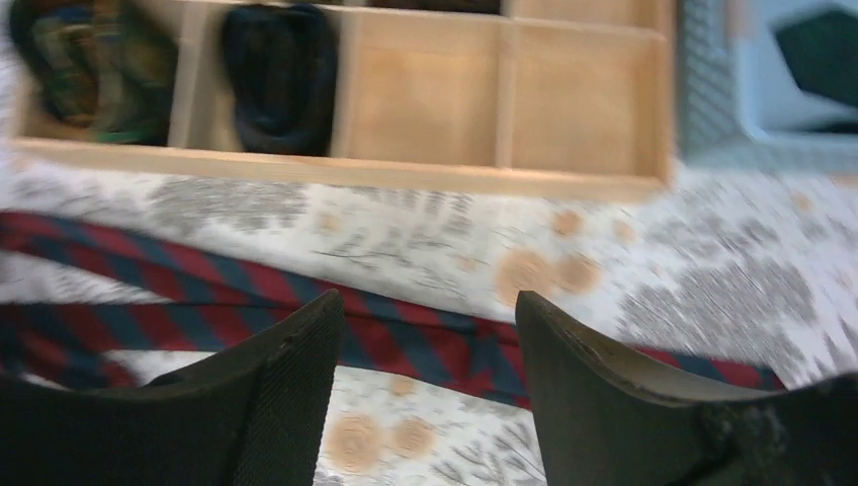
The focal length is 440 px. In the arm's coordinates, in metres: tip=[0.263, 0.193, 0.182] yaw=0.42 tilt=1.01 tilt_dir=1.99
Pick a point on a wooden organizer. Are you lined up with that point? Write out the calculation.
Wooden organizer: at (513, 103)
Where the gripper would land if lowered vertically: (434, 304)
Gap right in the picture ≈ 0.062 m
Gap up in the picture ≈ 0.153 m
Picture right, in the arm's axes = (cos(yaw), sin(yaw)) = (cos(0.42), sin(0.42)) = (0.913, 0.408)
Picture up, in the arm's axes = (-sin(yaw), cos(yaw)) = (-0.408, 0.913)
Move = gap right · picture right + gap up · picture up = 0.062 · (0.913, 0.408) + 0.153 · (-0.408, 0.913) = (-0.006, 0.165) m
Goal = tip + move = (0.263, 0.193) + (-0.006, 0.165) = (0.257, 0.358) m
Distance to move = √((-0.006)² + 0.165²) = 0.165 m
Lined up (within 0.02 m)? 0.165 ≥ 0.02, so no
